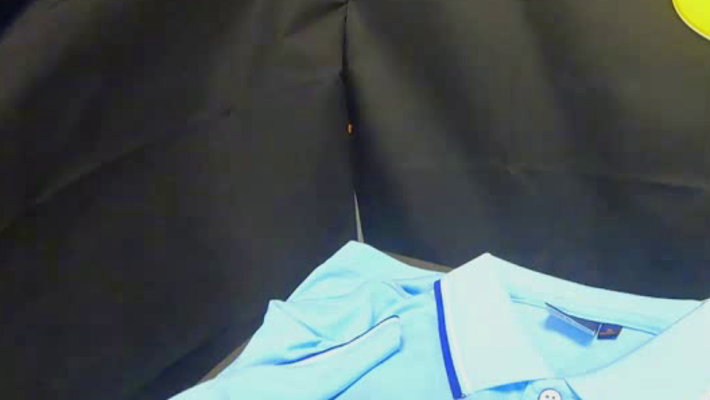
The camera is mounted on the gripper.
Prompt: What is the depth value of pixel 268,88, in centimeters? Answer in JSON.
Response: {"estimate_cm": 65.3}

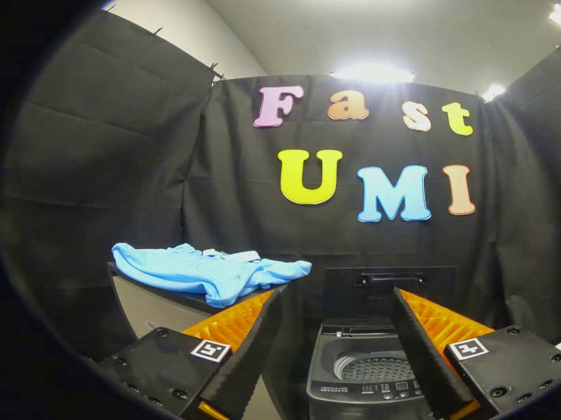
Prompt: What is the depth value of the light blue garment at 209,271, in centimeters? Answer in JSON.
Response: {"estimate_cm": 37.3}

